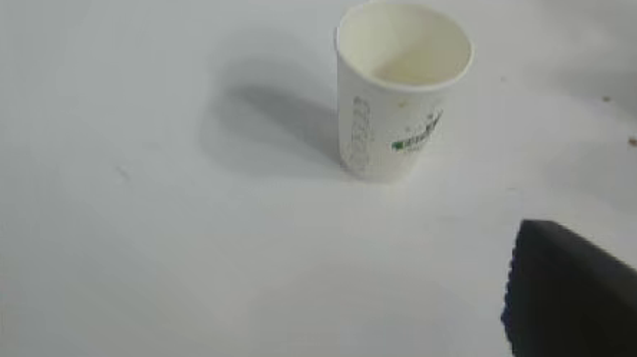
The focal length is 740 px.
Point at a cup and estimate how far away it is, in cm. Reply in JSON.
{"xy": [402, 53], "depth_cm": 50.7}
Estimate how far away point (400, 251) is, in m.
0.478
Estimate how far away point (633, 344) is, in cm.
8.9
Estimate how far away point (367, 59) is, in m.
0.503
